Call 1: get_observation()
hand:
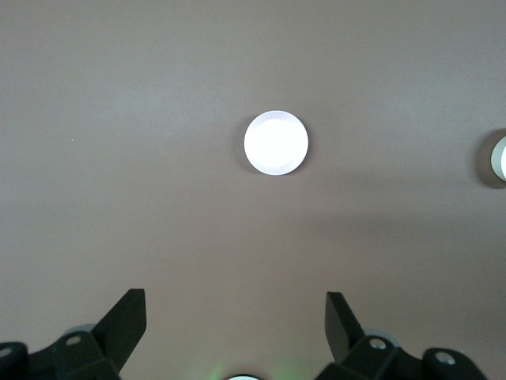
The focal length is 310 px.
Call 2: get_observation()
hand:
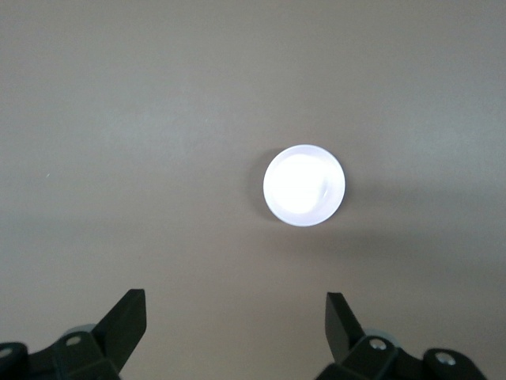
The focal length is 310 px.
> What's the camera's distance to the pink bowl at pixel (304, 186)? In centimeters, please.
49 centimetres
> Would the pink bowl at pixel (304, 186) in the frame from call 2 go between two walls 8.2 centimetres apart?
no
